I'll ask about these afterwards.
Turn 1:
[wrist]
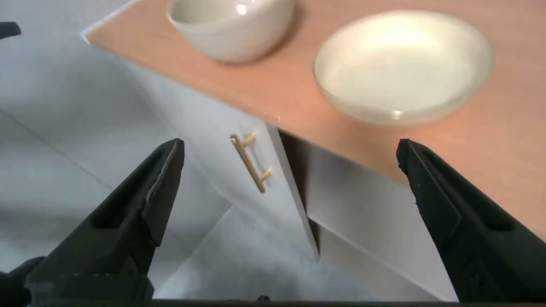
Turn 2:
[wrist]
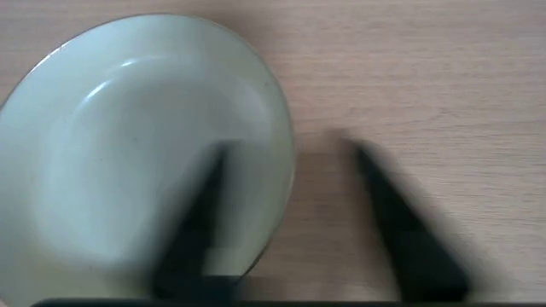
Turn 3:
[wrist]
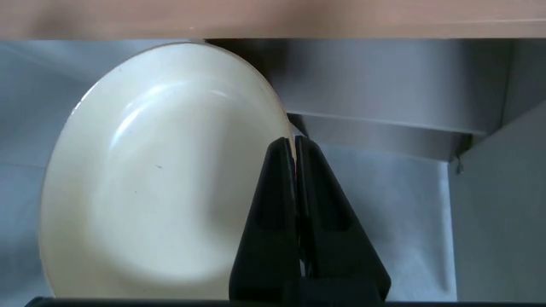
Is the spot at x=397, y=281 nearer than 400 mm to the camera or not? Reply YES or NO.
NO

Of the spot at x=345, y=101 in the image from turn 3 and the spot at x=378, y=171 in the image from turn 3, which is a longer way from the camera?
The spot at x=378, y=171 in the image from turn 3

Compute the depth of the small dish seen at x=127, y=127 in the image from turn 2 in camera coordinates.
Approx. 160 mm

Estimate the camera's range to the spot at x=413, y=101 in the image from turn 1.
Approx. 247 mm

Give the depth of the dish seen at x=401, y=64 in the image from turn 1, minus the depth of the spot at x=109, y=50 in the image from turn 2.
123 mm

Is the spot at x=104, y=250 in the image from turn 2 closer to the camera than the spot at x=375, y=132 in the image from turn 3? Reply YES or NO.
YES

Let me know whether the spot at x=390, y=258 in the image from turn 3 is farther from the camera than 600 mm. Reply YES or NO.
YES

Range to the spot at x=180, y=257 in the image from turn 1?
Approx. 1017 mm

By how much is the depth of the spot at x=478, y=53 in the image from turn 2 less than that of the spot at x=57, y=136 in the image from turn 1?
451 mm

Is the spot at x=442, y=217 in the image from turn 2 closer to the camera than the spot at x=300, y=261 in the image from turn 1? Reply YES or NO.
YES

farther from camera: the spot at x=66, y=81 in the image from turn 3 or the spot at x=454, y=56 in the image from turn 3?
The spot at x=66, y=81 in the image from turn 3

